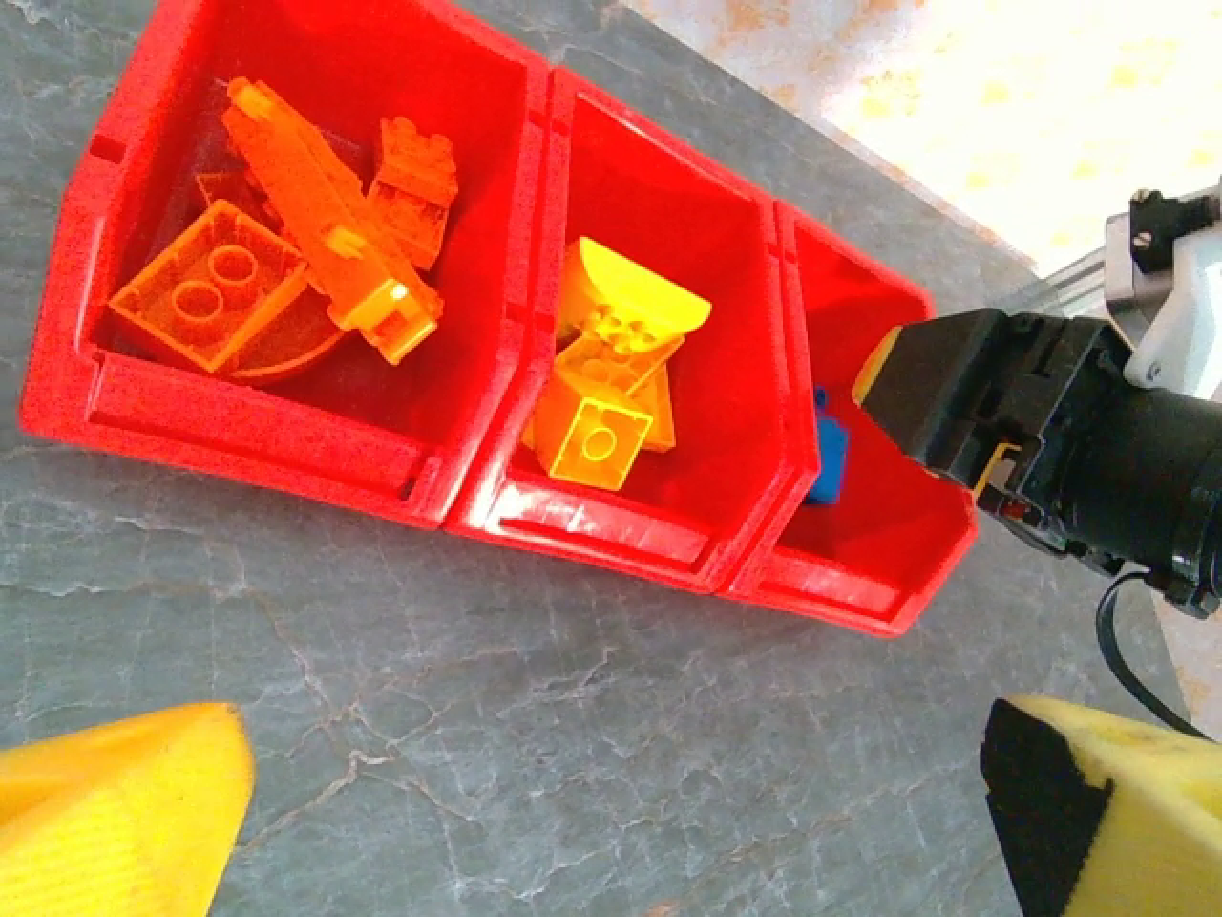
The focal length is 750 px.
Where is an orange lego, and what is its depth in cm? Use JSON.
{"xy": [371, 281], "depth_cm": 21.9}
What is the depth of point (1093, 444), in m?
0.24
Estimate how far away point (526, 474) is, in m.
0.26
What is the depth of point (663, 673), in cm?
31.7
